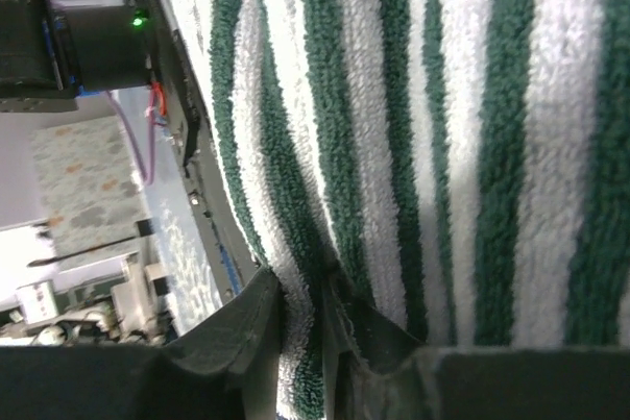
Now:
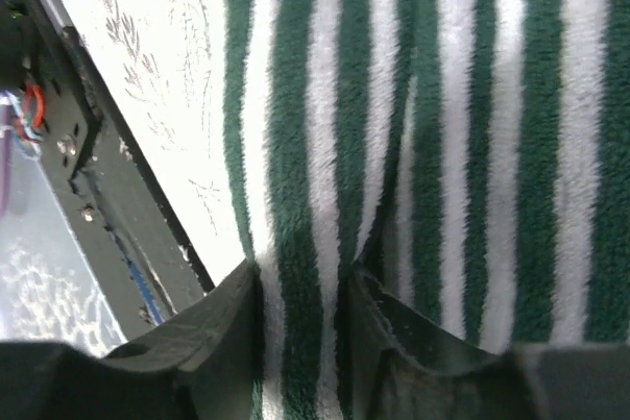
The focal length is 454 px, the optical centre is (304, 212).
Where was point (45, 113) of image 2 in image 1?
[165, 105]
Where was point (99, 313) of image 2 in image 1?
[209, 279]
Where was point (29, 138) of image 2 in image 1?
[160, 123]
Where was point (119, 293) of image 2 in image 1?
[217, 270]
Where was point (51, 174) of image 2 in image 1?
[175, 156]
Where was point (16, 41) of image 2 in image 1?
[139, 46]
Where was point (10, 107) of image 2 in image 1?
[152, 92]
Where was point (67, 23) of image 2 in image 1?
[176, 27]
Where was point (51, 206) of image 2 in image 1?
[178, 182]
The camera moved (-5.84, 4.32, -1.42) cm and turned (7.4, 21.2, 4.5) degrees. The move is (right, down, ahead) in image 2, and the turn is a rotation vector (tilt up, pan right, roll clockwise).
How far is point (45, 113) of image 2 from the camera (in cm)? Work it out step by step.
Match in image 1: (165, 105)
Lens distortion: small
With the camera's turn undone = (165, 105) rotated by (-7.4, -21.2, -4.5) degrees = (-55, 170)
Shift in x = -55 - 45 = -100 px
Pixels from centre = -55 - 304 = -359 px
Depth = (focal length * move right - pixels from centre * move ahead) / shift = (454 * (-5.84) - (-359) * (-1.42)) / (-100) = (-2651.36 - 509.78) / (-100) = -3161.14 / (-100) = 31.6 cm
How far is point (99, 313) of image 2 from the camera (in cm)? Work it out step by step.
Match in image 1: (209, 279)
Lens distortion: small
With the camera's turn undone = (209, 279) rotated by (-7.4, -21.2, -4.5) degrees = (12, 374)
Shift in x = 12 - 99 = -87 px
Pixels from centre = 12 - 304 = -292 px
Depth = (focal length * move right - pixels from centre * move ahead) / shift = (454 * (-5.84) - (-292) * (-1.42)) / (-87) = (-2651.36 - 414.64) / (-87) = -3066 / (-87) = 35.2 cm
